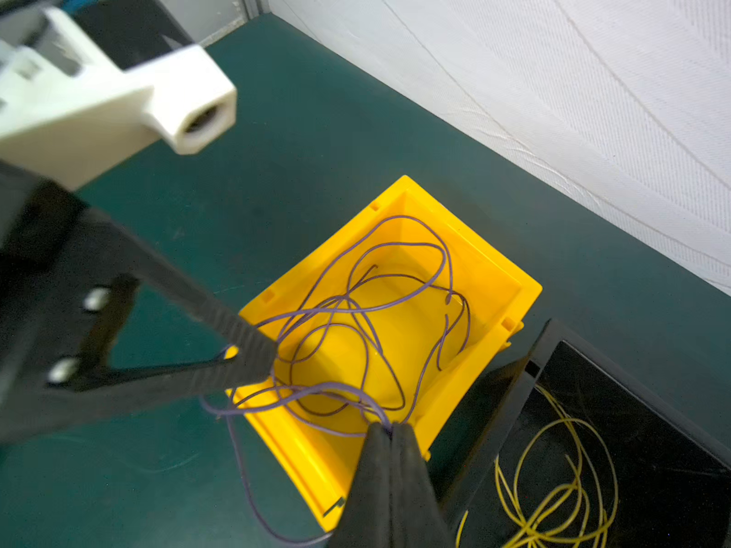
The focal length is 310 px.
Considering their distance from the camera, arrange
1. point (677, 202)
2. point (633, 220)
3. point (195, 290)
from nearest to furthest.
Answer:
point (195, 290) < point (677, 202) < point (633, 220)

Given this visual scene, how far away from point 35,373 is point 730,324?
460 mm

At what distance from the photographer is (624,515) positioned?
200 mm

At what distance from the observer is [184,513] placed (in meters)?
0.214

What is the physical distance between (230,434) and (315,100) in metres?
0.351

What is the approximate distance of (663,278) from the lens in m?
0.286

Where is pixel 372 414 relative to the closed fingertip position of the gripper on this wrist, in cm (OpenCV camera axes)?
(-0.1, 4.9, 13.4)

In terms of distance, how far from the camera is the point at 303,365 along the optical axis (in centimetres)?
24.6

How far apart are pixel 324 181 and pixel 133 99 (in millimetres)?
247

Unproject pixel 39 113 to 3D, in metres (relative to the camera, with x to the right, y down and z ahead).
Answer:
(-0.080, -0.037, 0.081)

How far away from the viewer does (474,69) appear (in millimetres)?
344

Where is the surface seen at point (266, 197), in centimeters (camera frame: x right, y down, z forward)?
(-10.1, -7.5, 32.3)

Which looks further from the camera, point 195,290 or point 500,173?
point 500,173

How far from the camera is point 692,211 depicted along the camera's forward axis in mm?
279

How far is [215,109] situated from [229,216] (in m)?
0.227

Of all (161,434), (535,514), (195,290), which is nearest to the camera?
(195,290)

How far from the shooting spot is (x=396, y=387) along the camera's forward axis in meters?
0.242

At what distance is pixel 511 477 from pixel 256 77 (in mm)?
484

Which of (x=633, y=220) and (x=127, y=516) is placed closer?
(x=127, y=516)

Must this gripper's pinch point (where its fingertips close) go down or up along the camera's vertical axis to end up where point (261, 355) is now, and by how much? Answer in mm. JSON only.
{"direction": "up", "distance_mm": 19}

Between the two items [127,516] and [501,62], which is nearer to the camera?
[127,516]

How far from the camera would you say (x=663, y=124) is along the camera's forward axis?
255mm

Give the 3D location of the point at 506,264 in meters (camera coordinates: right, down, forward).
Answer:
(0.094, -0.006, 0.198)

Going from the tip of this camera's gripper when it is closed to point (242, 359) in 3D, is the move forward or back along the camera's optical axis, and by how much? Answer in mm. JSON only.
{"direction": "forward", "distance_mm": 22}

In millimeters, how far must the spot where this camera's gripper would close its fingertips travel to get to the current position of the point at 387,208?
148

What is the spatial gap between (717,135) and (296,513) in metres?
0.427

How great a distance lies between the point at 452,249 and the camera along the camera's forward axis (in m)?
0.222
